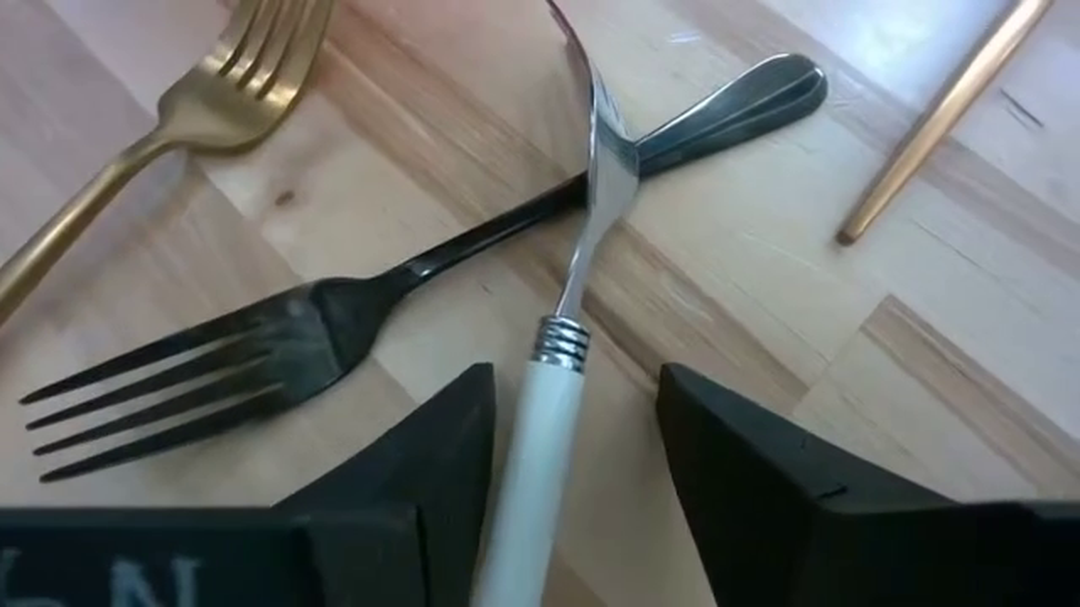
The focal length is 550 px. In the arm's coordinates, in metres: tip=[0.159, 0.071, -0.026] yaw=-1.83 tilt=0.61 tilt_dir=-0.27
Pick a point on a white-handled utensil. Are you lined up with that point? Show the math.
White-handled utensil: pixel (544, 422)
Where the gripper would land if it went straight down: (589, 394)
Offset right in the picture ≈ -0.010 m
Offset up in the picture ≈ -0.006 m
Picture right, in the arm's axes = (cos(yaw), sin(yaw)) = (cos(-1.83), sin(-1.83)) = (-0.256, -0.967)
Picture up, in the arm's axes = (-sin(yaw), cos(yaw)) = (0.967, -0.256)
Move = offset right × picture right + offset up × picture up = -0.010 × (-0.256, -0.967) + (-0.006) × (0.967, -0.256) = (-0.003, 0.011) m
Target = tip + move = (0.159, 0.071) + (-0.003, 0.011) = (0.156, 0.082) m
Distance to move = √((-0.003)² + 0.011²) = 0.011 m
Lined up (within 0.02 m)? 0.011 < 0.02, so yes
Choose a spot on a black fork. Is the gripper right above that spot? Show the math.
Black fork: pixel (253, 363)
Where the gripper would land if it went straight down: (589, 394)
Offset right in the picture ≈ -0.070 m
Offset up in the picture ≈ 0.006 m
Picture right, in the arm's axes = (cos(yaw), sin(yaw)) = (cos(-1.83), sin(-1.83)) = (-0.256, -0.967)
Picture up, in the arm's axes = (-sin(yaw), cos(yaw)) = (0.967, -0.256)
Move = offset right × picture right + offset up × picture up = -0.070 × (-0.256, -0.967) + 0.006 × (0.967, -0.256) = (0.024, 0.066) m
Target = tip + move = (0.159, 0.071) + (0.024, 0.066) = (0.183, 0.137) m
Distance to move = √(0.024² + 0.066²) = 0.070 m
Lined up (within 0.02 m)? 0.070 ≥ 0.02, so no
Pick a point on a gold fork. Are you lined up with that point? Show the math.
Gold fork: pixel (220, 93)
Where the gripper would land if it went straight down: (589, 394)
Offset right in the picture ≈ -0.089 m
Offset up in the picture ≈ 0.074 m
Picture right, in the arm's axes = (cos(yaw), sin(yaw)) = (cos(-1.83), sin(-1.83)) = (-0.256, -0.967)
Picture up, in the arm's axes = (-sin(yaw), cos(yaw)) = (0.967, -0.256)
Move = offset right × picture right + offset up × picture up = -0.089 × (-0.256, -0.967) + 0.074 × (0.967, -0.256) = (0.094, 0.067) m
Target = tip + move = (0.159, 0.071) + (0.094, 0.067) = (0.253, 0.138) m
Distance to move = √(0.094² + 0.067²) = 0.115 m
Lined up (within 0.02 m)? 0.115 ≥ 0.02, so no
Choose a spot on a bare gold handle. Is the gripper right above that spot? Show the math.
Bare gold handle: pixel (945, 110)
Where the gripper would land if it went straight down: (589, 394)
Offset right in the picture ≈ 0.083 m
Offset up in the picture ≈ 0.064 m
Picture right, in the arm's axes = (cos(yaw), sin(yaw)) = (cos(-1.83), sin(-1.83)) = (-0.256, -0.967)
Picture up, in the arm's axes = (-sin(yaw), cos(yaw)) = (0.967, -0.256)
Move = offset right × picture right + offset up × picture up = 0.083 × (-0.256, -0.967) + 0.064 × (0.967, -0.256) = (0.041, -0.097) m
Target = tip + move = (0.159, 0.071) + (0.041, -0.097) = (0.200, -0.026) m
Distance to move = √(0.041² + (-0.097)²) = 0.105 m
Lined up (within 0.02 m)? 0.105 ≥ 0.02, so no
